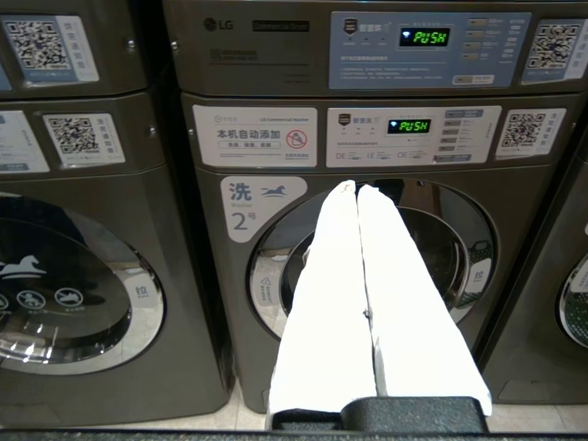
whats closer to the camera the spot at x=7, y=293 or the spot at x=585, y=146 The spot at x=585, y=146
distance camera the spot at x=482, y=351 1.120 meters
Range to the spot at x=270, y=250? 0.801 meters
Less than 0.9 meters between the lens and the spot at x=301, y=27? Yes
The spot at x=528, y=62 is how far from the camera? 0.576 meters
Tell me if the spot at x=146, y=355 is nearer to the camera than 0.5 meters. No
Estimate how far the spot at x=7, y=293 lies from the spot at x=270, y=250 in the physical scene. 0.567 meters
